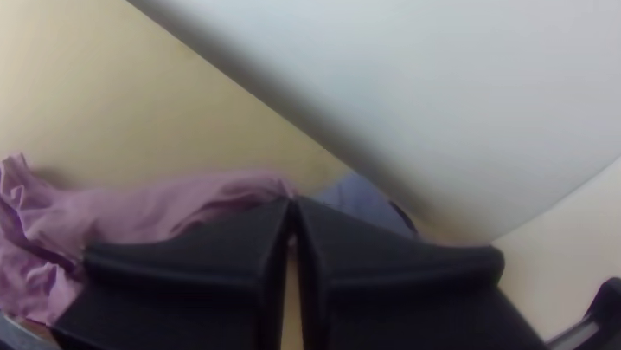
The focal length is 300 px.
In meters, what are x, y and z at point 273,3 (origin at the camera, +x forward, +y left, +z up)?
(0.529, 0.073, 0.344)

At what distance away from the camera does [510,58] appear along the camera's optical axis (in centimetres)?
42.3

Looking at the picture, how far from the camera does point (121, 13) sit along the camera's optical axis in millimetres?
414

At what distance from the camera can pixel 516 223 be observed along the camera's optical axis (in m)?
0.70

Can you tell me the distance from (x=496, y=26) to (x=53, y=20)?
2.639 ft

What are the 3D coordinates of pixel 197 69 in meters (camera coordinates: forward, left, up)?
(0.447, 0.188, 0.171)

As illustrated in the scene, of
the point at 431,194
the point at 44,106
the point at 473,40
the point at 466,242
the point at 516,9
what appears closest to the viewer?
the point at 44,106

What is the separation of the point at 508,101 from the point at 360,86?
0.32m

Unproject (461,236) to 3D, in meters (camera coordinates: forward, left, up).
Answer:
(0.820, -0.461, -0.205)

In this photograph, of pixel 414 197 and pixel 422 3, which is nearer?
pixel 422 3

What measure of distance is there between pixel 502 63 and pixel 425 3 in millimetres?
184

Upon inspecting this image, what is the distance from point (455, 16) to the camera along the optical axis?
41.7 cm

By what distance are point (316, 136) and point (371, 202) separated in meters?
0.38

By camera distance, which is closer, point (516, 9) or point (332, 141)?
point (516, 9)

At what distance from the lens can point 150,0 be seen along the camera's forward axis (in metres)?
0.63

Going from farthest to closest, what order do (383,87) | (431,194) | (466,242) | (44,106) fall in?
(466,242), (431,194), (383,87), (44,106)

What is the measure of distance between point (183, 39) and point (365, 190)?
2.061 feet

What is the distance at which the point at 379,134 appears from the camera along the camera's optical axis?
67.1 centimetres

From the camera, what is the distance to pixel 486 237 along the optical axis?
78.2cm

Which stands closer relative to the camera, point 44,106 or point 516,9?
point 44,106

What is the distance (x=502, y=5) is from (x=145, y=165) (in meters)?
0.60

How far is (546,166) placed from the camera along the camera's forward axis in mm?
537

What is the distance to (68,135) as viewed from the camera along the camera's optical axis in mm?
292
